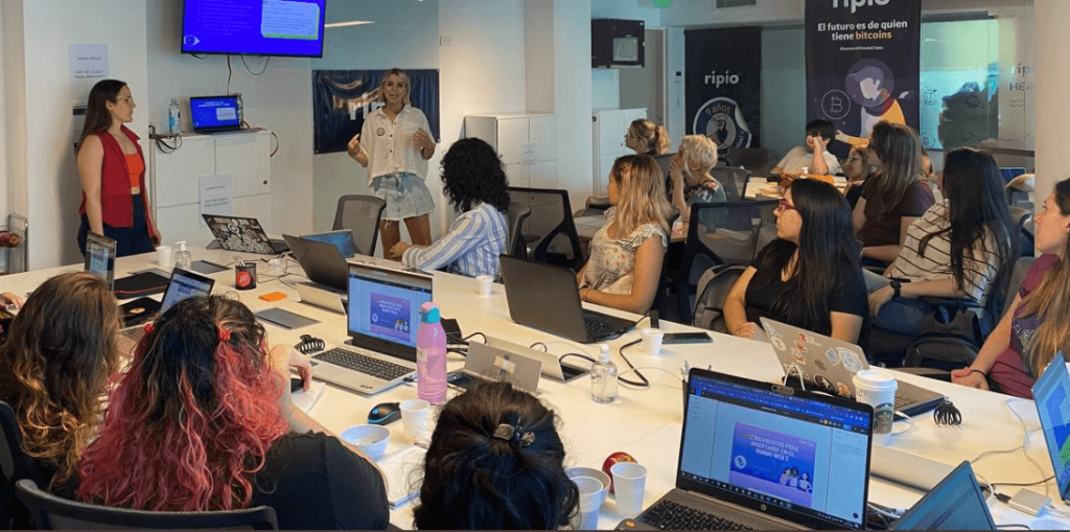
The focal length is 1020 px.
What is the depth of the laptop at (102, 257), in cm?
416.8
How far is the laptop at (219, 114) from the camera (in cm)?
687.1
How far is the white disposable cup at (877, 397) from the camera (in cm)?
246.3
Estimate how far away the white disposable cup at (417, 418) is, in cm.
261.9
